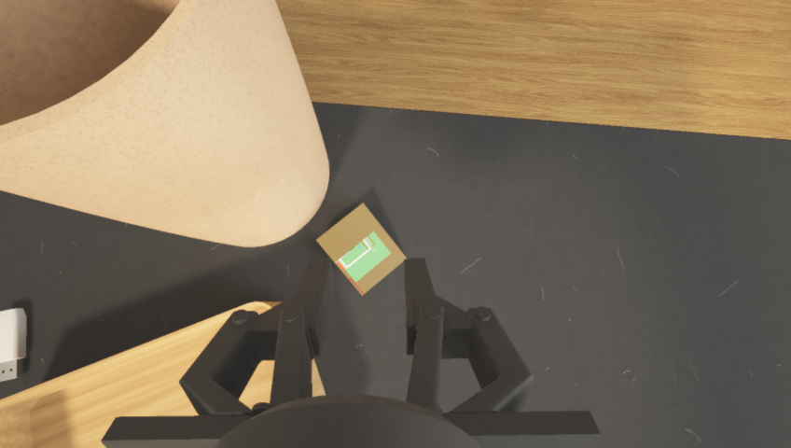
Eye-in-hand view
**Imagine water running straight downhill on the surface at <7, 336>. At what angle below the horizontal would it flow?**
~1 deg

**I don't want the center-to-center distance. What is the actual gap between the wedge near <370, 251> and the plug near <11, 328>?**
~210 millimeters

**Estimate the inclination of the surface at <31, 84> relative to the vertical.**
~2 deg

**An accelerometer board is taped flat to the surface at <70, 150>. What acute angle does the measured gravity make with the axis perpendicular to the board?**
~90 deg

